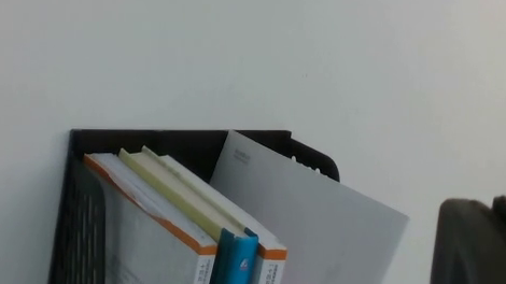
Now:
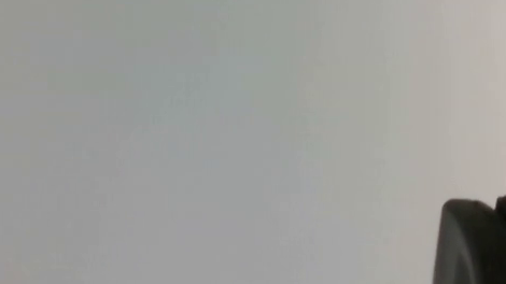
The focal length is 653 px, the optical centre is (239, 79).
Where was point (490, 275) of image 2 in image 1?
on the gripper
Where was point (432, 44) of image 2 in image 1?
out of view
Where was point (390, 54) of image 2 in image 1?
out of view
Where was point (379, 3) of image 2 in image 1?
out of view
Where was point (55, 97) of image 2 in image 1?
out of view
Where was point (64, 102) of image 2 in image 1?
out of view
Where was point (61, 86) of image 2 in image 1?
out of view
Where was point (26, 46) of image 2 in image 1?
out of view
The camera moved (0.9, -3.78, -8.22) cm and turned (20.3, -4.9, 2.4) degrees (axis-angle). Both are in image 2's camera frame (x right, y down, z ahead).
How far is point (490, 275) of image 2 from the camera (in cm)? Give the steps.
Same point in image 1: it moves with the camera, so can't triangulate
Estimated depth ≈ 8.8 cm
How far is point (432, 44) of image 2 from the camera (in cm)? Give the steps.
Same point in image 1: out of view, so can't triangulate
Estimated depth ≈ 44.6 cm
